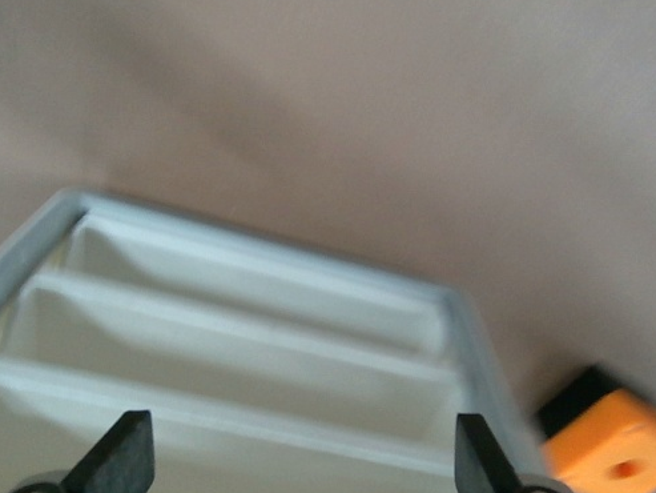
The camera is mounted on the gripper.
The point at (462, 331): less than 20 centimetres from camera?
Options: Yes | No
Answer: No
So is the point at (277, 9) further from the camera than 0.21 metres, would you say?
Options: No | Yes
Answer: Yes
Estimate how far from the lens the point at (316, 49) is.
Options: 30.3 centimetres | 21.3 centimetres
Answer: 30.3 centimetres
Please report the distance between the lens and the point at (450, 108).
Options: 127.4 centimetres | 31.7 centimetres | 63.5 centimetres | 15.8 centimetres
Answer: 31.7 centimetres
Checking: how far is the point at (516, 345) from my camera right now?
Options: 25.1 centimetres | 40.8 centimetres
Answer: 40.8 centimetres
